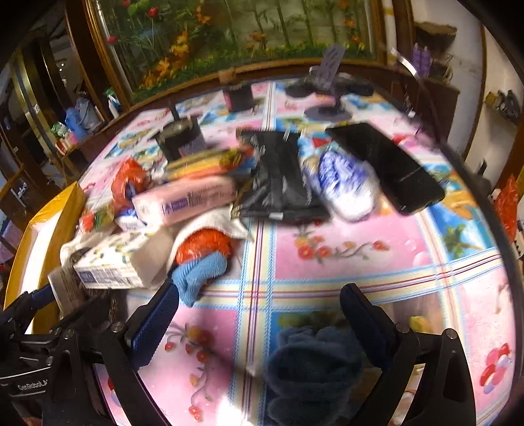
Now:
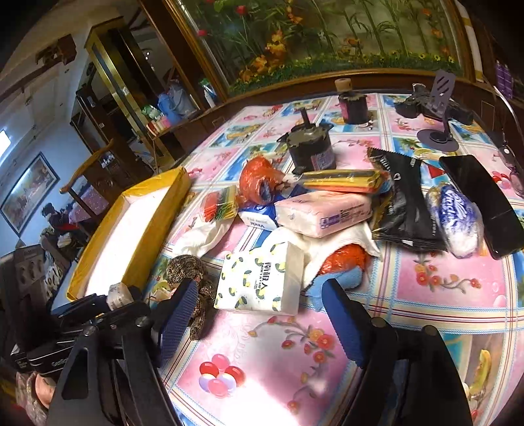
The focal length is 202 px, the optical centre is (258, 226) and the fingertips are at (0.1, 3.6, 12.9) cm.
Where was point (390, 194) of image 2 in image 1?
[257, 170]
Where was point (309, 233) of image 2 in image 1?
[158, 223]
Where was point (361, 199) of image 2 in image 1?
[218, 180]
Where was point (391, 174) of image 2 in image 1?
[257, 150]
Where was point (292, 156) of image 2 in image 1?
[163, 152]
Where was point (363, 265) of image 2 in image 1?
[227, 249]
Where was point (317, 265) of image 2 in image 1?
[171, 257]
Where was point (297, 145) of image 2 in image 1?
[164, 140]
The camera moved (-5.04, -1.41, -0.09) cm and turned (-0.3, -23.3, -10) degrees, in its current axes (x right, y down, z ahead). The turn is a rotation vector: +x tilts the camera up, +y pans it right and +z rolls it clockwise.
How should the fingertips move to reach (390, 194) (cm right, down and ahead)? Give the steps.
Same point in image 1: (257, 170)
Lens distortion: too large to triangulate
Depth by eye ≈ 15.9 cm
Right of the camera ≈ 12.5 cm
Down from the camera ≈ -3.0 cm
Offset = (right, down, depth) − fingertips = (12.5, -3.0, 15.9) − (0.1, 3.6, 12.9) = (12.4, -6.6, 3.0) cm
Between the fingers? no
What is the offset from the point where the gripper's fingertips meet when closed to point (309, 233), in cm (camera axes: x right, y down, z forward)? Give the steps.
Same point in image 1: (158, 223)
Lens distortion: too large to triangulate
Depth by eye ≈ 14.5 cm
Right of the camera ≈ 3.8 cm
Down from the camera ≈ 0.6 cm
Offset = (right, down, depth) − fingertips = (3.8, 0.6, 14.5) − (0.1, 3.6, 12.9) = (3.7, -3.0, 1.6) cm
Between the fingers? no
